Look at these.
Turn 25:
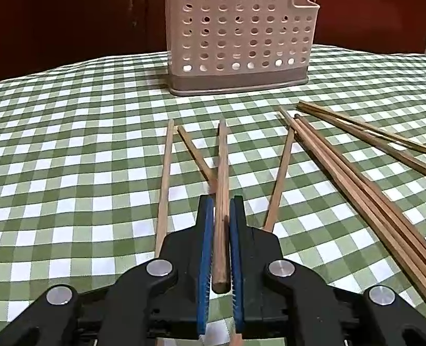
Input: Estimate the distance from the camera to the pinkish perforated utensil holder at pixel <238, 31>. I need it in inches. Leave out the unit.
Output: 13
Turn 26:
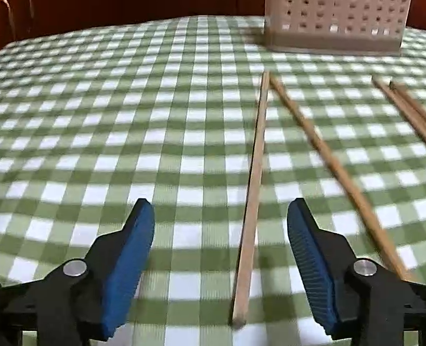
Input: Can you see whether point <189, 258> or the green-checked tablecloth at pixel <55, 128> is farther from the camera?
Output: green-checked tablecloth at pixel <55, 128>
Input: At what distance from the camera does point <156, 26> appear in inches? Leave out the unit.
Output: 17
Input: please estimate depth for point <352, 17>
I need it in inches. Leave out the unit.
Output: 12
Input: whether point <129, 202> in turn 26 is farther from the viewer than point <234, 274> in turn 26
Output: Yes
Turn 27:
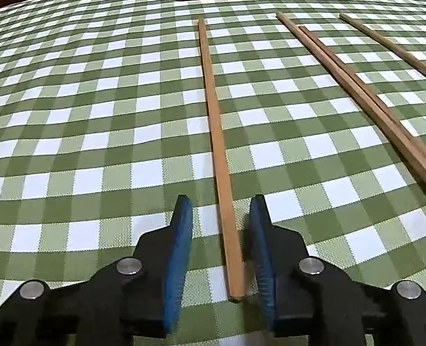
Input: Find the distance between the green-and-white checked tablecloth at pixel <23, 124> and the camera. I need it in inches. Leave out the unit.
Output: 7
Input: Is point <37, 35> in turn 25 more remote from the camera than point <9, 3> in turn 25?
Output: Yes
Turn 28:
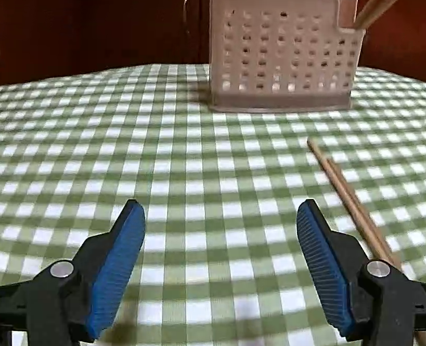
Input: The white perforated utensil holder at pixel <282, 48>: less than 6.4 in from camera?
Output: No
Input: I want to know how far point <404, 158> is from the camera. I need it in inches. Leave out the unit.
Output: 12
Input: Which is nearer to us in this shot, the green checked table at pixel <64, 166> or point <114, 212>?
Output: point <114, 212>
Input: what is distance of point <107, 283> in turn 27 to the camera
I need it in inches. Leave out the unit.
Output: 3
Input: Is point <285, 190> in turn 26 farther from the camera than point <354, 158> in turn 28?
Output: No
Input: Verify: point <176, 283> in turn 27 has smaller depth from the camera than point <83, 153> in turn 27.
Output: Yes
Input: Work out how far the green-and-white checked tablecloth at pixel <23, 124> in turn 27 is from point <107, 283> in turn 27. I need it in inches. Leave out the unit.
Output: 6
